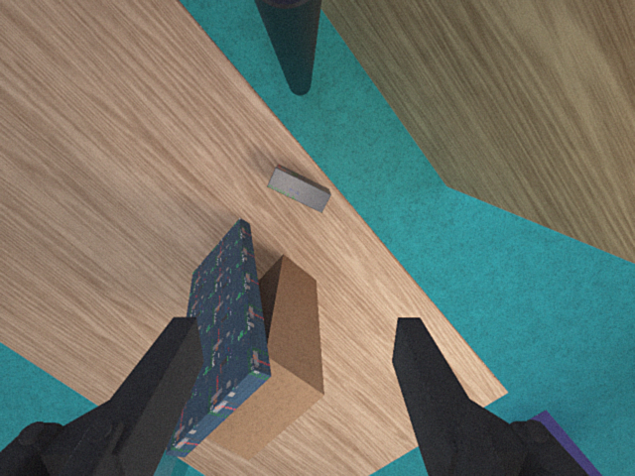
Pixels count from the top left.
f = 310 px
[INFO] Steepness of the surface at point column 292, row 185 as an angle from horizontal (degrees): 0
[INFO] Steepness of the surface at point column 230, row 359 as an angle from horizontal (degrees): 73
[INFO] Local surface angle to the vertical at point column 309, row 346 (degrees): 0
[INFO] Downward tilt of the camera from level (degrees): 70
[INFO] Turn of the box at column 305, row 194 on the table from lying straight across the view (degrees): 27
